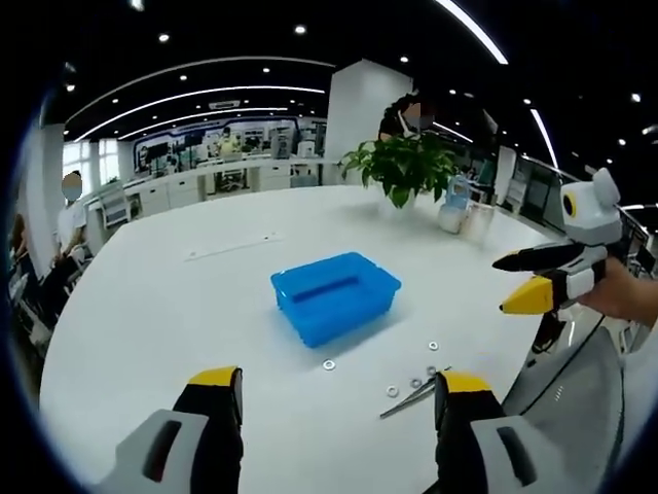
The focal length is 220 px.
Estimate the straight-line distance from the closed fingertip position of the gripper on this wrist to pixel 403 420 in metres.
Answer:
0.151

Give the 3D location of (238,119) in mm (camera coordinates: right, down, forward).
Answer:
(-2362, -3366, 3742)

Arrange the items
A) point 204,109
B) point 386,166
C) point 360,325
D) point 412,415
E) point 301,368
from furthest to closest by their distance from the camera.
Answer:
point 204,109, point 386,166, point 360,325, point 301,368, point 412,415

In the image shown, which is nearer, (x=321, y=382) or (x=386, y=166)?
(x=321, y=382)

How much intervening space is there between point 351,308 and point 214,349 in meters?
0.199

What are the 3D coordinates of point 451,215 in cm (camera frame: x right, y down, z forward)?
(38.0, -17.2, 65.7)

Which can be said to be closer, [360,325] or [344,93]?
[360,325]

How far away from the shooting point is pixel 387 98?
2300mm

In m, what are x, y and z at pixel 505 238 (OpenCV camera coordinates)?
(0.734, -0.124, 0.756)

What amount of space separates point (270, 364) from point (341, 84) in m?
3.628

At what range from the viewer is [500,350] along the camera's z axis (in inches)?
10.59

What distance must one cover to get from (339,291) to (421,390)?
0.211m

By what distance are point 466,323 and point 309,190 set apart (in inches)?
35.80

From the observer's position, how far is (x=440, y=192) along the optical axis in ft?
2.153

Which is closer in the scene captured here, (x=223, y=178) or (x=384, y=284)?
(x=384, y=284)

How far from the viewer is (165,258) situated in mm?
418

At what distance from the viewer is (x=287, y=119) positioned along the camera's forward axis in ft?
13.959

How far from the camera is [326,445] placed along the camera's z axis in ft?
0.538

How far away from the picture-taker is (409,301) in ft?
1.221

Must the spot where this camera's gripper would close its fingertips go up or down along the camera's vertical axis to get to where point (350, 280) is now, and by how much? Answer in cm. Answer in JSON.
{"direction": "up", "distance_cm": 3.2}

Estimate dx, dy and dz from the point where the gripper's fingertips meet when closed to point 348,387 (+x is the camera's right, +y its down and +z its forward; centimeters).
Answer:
(0.5, 8.5, 11.2)

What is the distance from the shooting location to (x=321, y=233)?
585 mm

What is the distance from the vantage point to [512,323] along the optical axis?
320 millimetres

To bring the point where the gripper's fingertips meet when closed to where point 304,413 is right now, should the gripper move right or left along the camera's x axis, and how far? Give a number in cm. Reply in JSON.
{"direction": "left", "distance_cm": 4.2}

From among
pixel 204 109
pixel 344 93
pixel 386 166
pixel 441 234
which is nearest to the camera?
pixel 386 166

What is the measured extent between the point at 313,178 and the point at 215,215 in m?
3.104

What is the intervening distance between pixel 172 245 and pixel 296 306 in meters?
0.446
